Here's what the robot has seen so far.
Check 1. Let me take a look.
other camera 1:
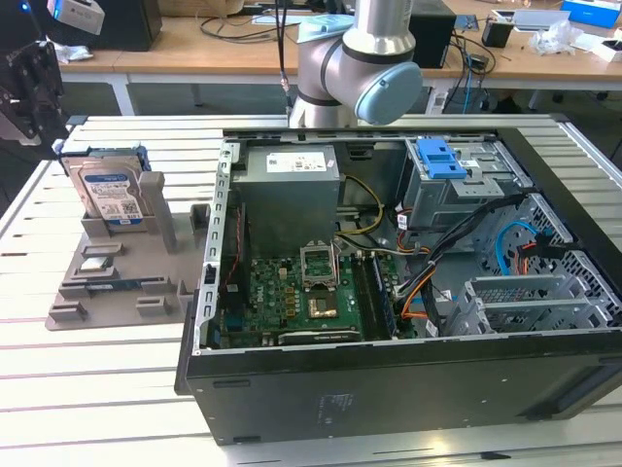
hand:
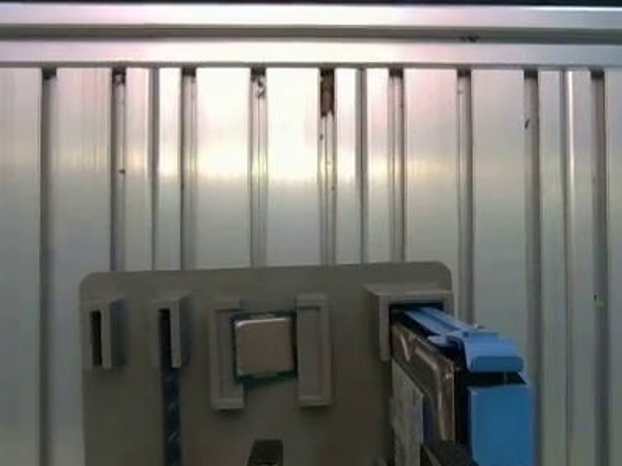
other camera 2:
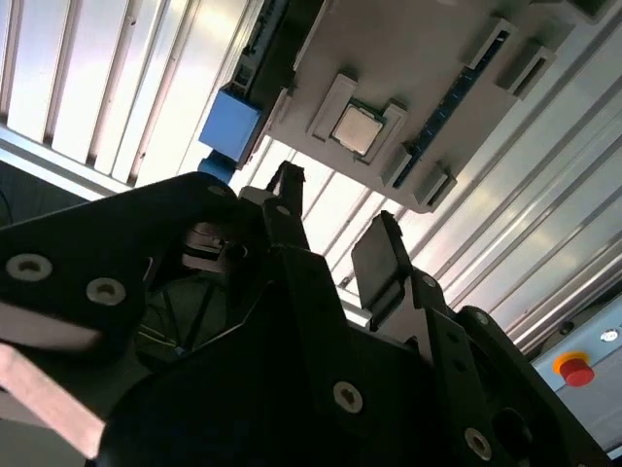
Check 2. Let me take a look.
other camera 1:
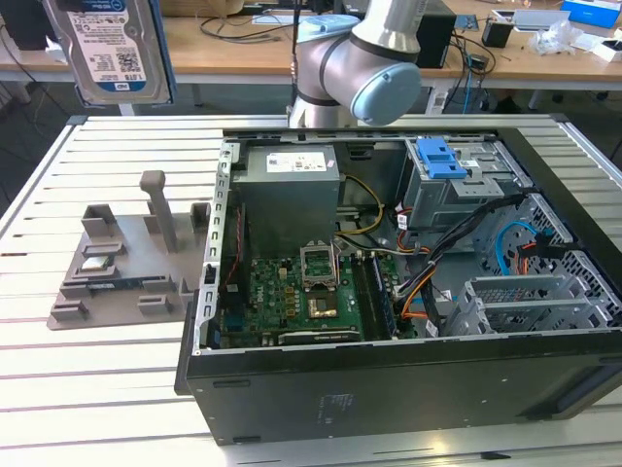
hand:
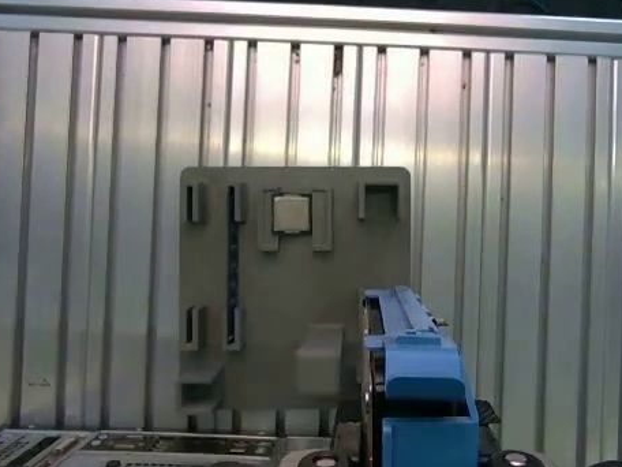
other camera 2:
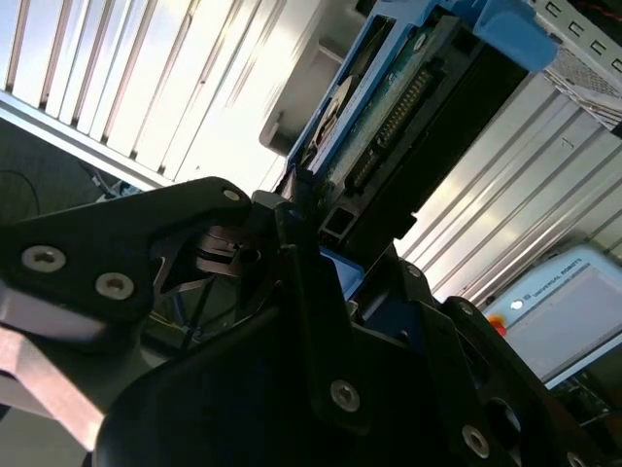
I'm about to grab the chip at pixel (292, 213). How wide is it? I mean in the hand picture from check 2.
About 3.2 cm across.
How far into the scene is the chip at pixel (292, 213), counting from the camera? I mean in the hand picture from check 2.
47.9 cm from the camera.
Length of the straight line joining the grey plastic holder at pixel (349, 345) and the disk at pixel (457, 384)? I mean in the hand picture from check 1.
About 14.9 cm.
